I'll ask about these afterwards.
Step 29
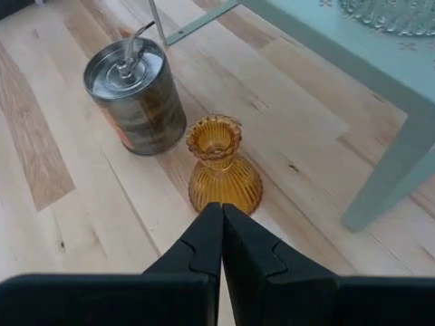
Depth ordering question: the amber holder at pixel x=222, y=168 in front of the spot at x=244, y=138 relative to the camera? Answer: yep
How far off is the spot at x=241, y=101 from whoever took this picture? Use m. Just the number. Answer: 0.329
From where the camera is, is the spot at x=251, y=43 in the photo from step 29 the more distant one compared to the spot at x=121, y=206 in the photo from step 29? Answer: yep
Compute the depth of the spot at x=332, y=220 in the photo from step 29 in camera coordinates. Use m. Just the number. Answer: 0.255
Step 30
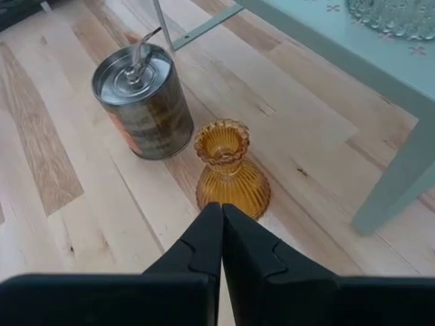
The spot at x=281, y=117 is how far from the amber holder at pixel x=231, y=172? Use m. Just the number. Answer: 0.126
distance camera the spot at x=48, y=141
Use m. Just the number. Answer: 0.346
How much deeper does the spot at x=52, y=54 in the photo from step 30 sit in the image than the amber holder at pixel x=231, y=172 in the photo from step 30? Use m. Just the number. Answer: 0.214
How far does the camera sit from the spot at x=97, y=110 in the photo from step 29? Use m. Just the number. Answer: 0.350
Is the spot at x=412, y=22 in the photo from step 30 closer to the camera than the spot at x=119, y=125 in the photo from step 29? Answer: yep
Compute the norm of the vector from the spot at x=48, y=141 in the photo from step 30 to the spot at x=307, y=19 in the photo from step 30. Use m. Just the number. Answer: 0.320
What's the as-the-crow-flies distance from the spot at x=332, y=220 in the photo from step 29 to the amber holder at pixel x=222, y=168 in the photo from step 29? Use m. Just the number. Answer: 0.109
